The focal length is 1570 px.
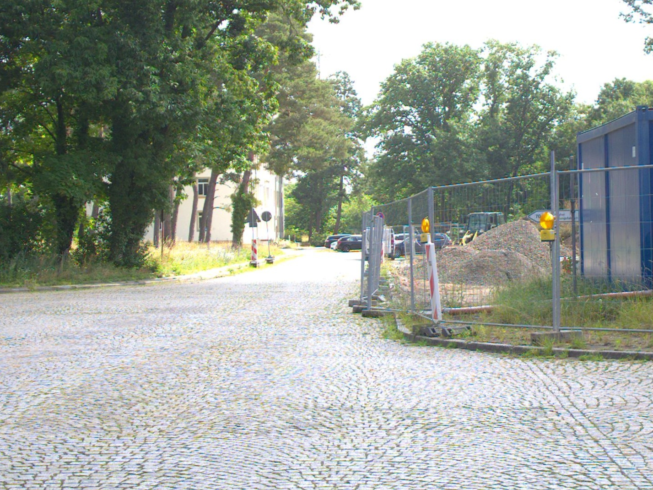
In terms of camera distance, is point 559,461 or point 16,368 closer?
point 559,461

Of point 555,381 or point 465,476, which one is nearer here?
point 465,476

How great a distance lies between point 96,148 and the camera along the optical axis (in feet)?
178

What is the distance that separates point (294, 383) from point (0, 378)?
121 inches

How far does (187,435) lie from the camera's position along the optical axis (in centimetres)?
1159

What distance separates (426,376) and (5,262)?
128 feet

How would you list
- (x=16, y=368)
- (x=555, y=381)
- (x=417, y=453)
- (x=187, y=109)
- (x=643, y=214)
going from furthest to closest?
1. (x=187, y=109)
2. (x=643, y=214)
3. (x=16, y=368)
4. (x=555, y=381)
5. (x=417, y=453)

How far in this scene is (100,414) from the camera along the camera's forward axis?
12.9 meters

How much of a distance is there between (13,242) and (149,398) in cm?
4015

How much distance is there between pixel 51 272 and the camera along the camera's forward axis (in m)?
51.5

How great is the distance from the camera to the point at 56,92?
5729cm

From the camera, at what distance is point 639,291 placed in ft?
74.9

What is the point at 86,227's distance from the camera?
58.8 m

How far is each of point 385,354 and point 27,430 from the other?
765 centimetres

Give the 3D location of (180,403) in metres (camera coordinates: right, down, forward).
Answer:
(-1.26, 1.35, 13.47)

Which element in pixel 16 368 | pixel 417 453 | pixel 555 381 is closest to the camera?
pixel 417 453

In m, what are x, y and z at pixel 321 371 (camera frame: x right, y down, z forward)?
(-0.05, 1.30, 16.35)

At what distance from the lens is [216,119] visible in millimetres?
55329

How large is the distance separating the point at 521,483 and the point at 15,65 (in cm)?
4579

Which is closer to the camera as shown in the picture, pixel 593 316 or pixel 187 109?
pixel 593 316

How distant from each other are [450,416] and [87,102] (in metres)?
46.6

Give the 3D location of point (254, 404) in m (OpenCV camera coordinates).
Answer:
(-0.62, 1.37, 13.61)

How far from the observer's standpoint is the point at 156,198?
56151 millimetres
